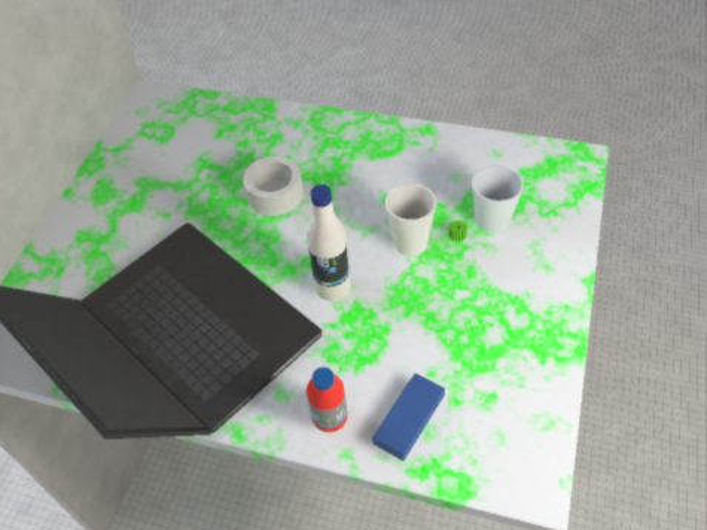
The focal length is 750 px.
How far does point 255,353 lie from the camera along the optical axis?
3.840 feet

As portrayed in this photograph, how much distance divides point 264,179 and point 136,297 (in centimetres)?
32.9

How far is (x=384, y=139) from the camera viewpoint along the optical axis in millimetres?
1466

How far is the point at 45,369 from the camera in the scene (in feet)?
3.173

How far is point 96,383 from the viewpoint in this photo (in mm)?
1007

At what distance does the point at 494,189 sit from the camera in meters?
1.312

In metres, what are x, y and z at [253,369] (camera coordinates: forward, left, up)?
(1.154, 0.154, -0.161)

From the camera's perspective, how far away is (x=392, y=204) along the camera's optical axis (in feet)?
4.114

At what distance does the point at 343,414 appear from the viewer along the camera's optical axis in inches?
42.40

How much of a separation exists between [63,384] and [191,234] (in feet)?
1.438

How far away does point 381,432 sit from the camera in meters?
1.067

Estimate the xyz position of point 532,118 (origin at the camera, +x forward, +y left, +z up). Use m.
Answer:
(2.703, -0.637, 0.523)

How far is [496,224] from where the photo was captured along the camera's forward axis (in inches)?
50.59

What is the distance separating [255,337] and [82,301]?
30.9 centimetres

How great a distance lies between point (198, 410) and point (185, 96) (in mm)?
747

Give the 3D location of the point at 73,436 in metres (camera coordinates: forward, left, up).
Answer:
(1.631, 0.612, -0.376)

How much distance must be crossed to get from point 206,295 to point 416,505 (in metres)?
0.926
